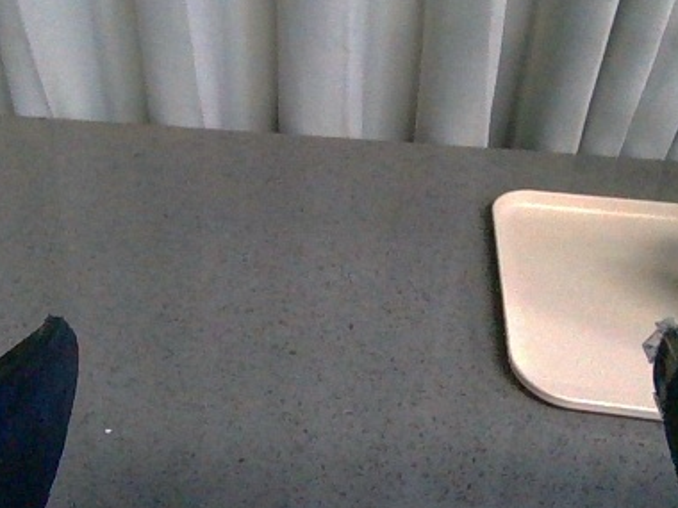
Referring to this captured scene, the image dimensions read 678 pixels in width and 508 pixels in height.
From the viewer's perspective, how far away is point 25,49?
637mm

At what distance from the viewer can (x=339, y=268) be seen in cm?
51.7

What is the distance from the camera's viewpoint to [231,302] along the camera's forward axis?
48.1cm

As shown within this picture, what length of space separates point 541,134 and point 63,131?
1.528 ft

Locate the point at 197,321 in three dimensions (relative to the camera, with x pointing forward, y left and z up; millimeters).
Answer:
(462, 92, -44)

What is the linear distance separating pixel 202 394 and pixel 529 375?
18.6 centimetres

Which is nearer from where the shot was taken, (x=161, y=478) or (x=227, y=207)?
(x=161, y=478)

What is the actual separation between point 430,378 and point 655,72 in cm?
36.8

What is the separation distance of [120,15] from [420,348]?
0.426m

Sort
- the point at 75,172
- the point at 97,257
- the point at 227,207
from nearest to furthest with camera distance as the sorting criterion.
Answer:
the point at 97,257
the point at 227,207
the point at 75,172

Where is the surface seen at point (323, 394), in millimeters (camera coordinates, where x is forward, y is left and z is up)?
(416, 9, -80)

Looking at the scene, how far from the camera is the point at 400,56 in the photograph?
25.83 inches

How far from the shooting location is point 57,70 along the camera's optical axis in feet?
2.150

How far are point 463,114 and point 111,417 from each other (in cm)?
42.2

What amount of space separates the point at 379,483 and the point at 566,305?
19.9cm

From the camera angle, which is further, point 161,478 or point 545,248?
point 545,248

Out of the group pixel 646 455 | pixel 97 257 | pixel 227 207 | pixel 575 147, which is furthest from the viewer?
pixel 575 147

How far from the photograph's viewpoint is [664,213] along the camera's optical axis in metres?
0.590

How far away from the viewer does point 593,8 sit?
579mm

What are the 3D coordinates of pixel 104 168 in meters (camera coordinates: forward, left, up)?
(0.629, 0.213, 0.077)

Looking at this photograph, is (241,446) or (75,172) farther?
(75,172)

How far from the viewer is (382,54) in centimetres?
65.3

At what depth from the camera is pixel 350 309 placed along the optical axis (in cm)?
48.2
